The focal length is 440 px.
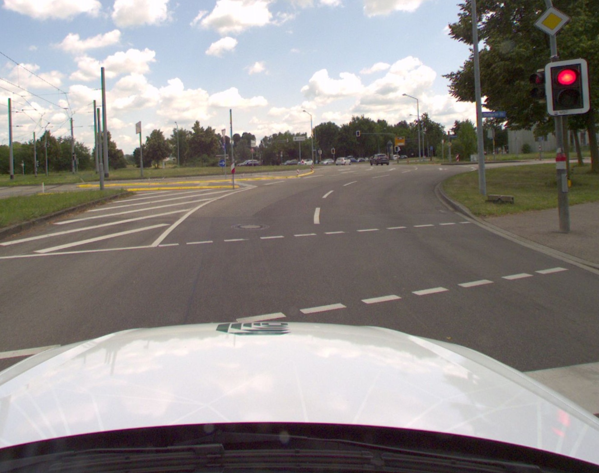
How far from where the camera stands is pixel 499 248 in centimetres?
778

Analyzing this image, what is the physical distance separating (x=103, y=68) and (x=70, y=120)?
35.3m

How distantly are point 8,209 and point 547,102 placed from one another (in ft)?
42.6

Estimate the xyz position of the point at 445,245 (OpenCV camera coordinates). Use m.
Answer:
(2.38, 0.10, 7.86)

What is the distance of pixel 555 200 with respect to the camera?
44.3 ft

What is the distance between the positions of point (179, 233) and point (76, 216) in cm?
432

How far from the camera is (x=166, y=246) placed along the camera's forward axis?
746 cm

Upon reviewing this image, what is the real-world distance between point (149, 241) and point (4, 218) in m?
3.88

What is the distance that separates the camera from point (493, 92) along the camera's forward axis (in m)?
18.3

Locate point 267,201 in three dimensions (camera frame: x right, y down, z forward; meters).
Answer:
(-1.17, -1.20, 14.93)

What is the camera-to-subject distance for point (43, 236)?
8.35 m

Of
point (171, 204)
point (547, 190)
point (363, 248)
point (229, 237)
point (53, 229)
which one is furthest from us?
point (547, 190)

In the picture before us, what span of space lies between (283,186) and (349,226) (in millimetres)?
12086

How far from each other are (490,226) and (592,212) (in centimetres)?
295

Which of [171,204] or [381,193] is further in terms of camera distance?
[381,193]

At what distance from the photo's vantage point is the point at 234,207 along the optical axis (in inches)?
516

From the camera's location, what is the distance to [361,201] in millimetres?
15084

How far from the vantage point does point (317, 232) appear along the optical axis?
354 inches

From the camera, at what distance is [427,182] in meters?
22.7

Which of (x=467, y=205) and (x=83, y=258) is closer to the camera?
(x=83, y=258)

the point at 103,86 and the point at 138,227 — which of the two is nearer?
the point at 138,227

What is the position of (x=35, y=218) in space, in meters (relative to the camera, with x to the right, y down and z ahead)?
(-6.26, -0.38, 9.77)

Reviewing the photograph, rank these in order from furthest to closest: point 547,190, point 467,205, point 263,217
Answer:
point 547,190
point 467,205
point 263,217
